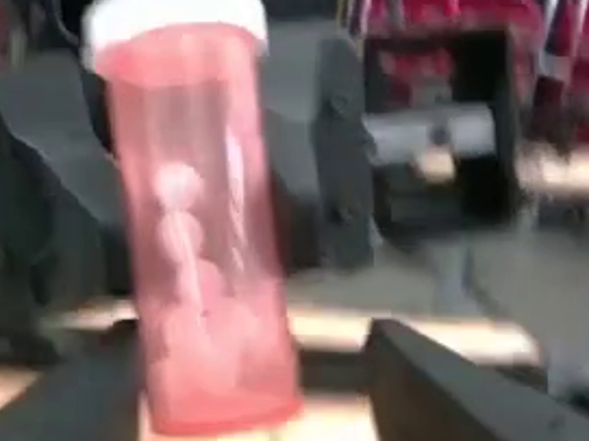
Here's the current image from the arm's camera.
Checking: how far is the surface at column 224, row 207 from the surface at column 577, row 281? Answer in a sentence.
I'd say 414.5 centimeters.
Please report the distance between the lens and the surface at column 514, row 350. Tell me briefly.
About 76.1 centimeters.
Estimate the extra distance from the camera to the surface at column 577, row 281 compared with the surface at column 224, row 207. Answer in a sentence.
It's 386.4 centimeters deeper.
